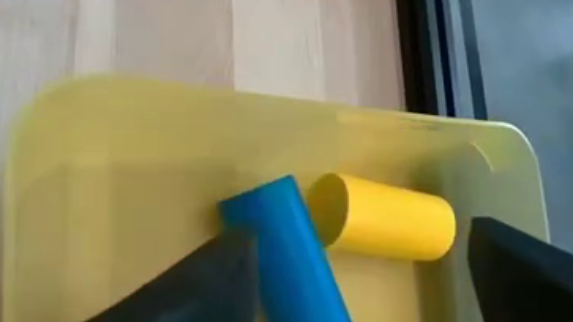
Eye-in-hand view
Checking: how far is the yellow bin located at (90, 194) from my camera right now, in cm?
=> 17.2
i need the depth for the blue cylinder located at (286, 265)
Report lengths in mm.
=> 178
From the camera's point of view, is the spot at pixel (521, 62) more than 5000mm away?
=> No
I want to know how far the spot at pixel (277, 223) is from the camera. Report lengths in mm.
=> 179
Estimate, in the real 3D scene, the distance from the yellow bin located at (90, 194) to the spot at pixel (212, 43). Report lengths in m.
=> 0.077
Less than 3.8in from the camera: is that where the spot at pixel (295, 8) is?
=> No
